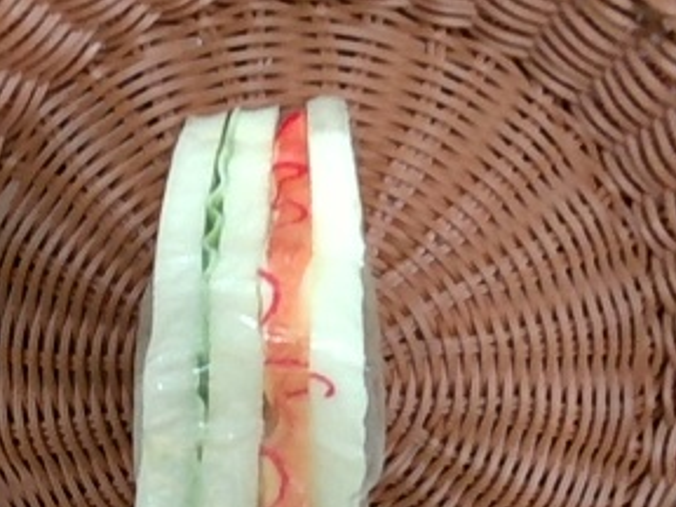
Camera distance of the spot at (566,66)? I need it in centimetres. Somewhere near 26.2 centimetres.
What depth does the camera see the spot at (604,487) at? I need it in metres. The spot at (604,487) sits about 0.285 metres away.
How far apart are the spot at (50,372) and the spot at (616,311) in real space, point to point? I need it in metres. 0.173 metres or so.
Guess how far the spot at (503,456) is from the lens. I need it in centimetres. Estimated at 28.3 centimetres.
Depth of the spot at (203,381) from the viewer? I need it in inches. Close to 7.4 inches.
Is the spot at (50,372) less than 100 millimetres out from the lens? nope
